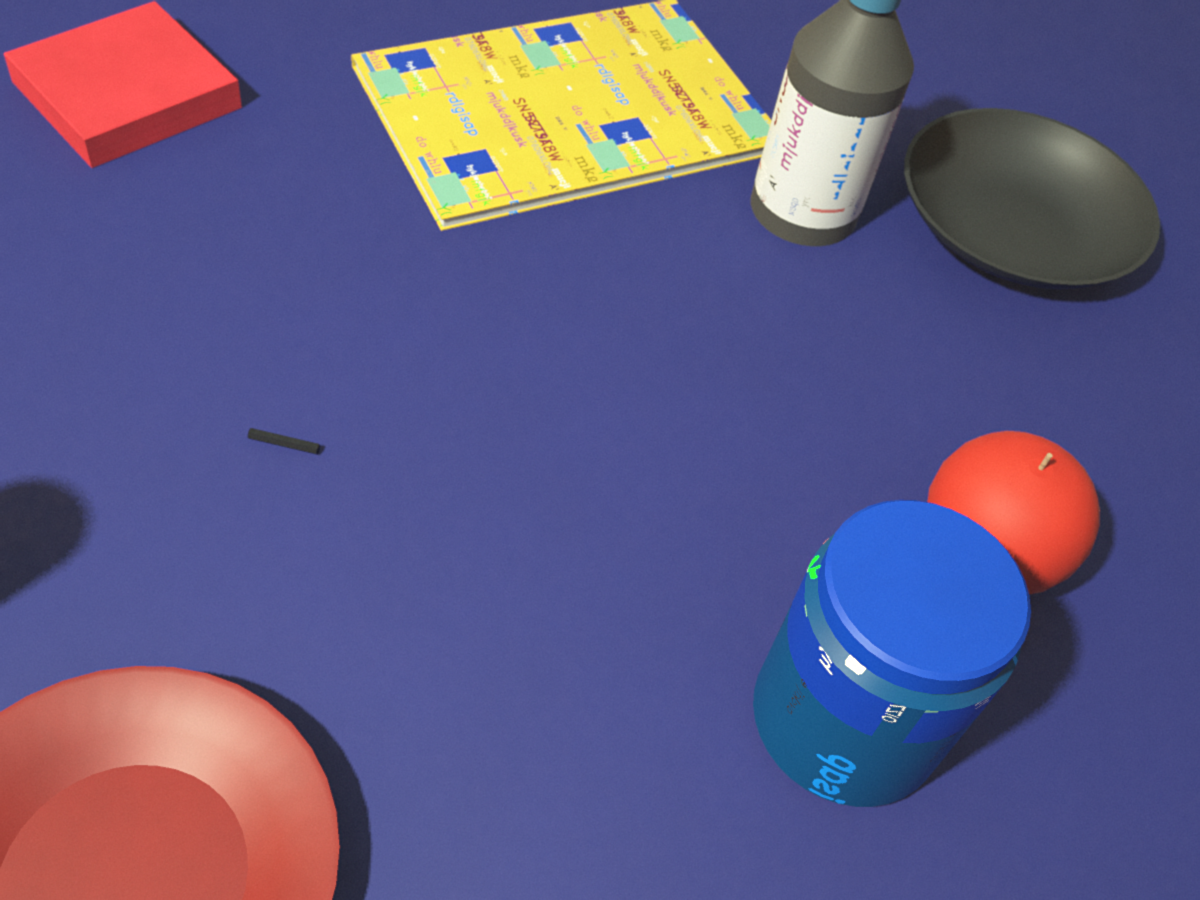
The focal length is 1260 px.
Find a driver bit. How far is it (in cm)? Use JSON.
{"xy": [283, 441], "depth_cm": 63.7}
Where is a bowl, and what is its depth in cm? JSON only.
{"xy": [1030, 198], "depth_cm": 82.5}
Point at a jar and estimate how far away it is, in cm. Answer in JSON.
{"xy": [889, 651], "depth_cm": 46.8}
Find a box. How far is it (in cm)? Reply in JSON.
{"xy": [123, 82], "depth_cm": 76.1}
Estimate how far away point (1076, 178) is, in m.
0.828
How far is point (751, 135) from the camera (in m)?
0.822
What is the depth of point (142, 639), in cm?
56.8
